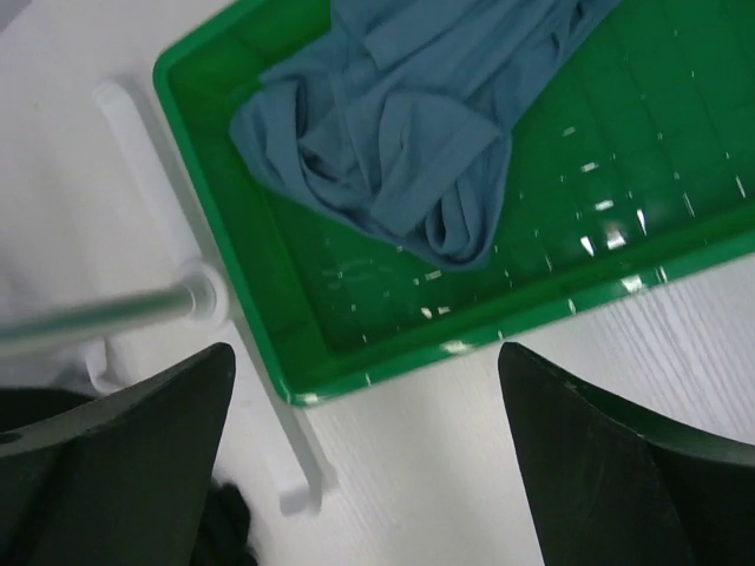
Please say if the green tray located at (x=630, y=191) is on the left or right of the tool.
right
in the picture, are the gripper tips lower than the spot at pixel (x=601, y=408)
no
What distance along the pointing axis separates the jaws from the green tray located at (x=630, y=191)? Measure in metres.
around 0.142 m
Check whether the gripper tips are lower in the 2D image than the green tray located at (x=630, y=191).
yes
